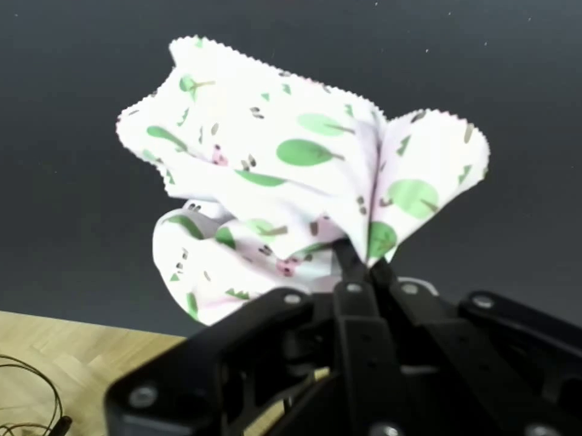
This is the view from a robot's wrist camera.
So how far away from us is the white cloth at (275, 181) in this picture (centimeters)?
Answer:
16 centimetres
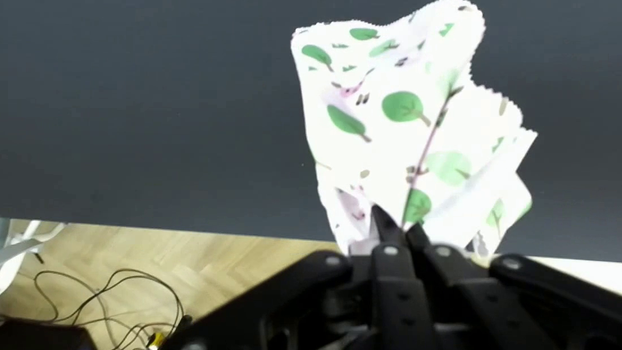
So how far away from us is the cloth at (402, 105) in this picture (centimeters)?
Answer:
16 centimetres
